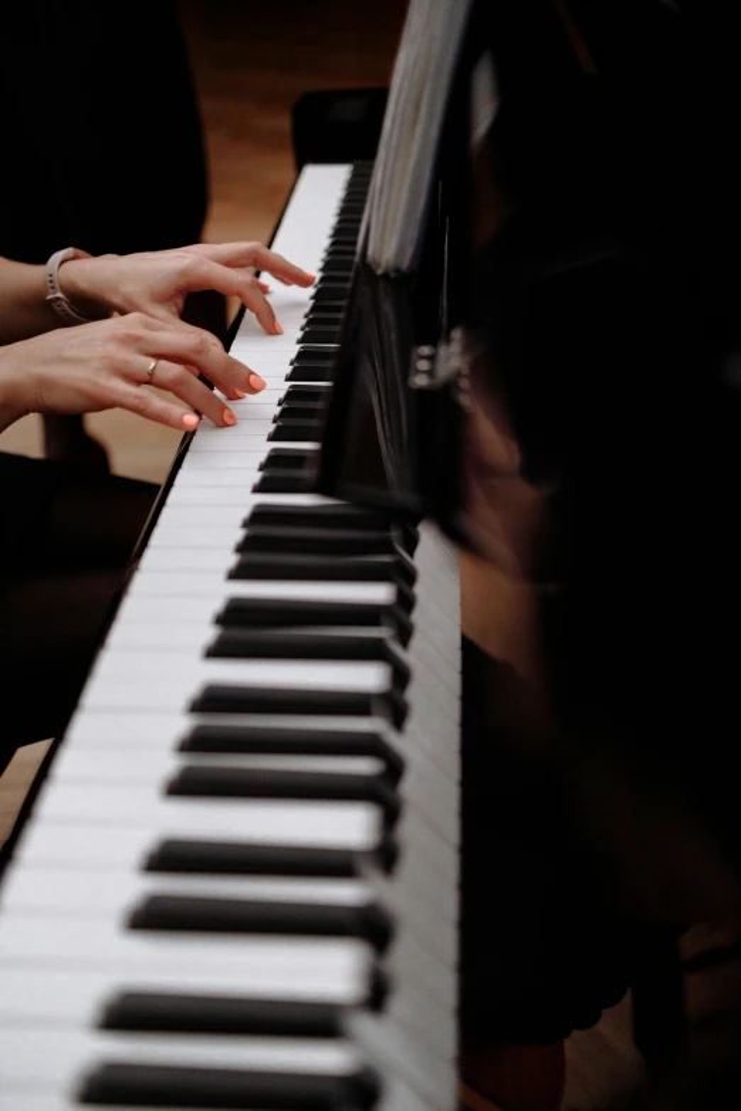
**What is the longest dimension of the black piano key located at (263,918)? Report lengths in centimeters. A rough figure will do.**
Around 10cm.

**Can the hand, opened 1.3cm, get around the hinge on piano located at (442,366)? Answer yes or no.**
No.

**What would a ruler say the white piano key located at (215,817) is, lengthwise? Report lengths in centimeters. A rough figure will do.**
Around 14cm.

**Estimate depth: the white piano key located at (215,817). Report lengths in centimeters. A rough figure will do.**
Around 47cm.

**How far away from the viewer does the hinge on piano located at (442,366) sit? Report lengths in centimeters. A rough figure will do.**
Around 55cm.

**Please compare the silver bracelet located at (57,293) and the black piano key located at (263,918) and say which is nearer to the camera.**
The black piano key.

